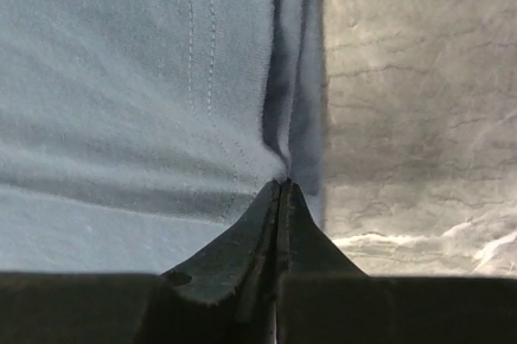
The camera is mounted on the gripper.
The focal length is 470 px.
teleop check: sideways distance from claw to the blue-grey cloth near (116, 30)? 4.4 centimetres left
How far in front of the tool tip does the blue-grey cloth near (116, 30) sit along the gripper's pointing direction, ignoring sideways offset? 1.9 centimetres
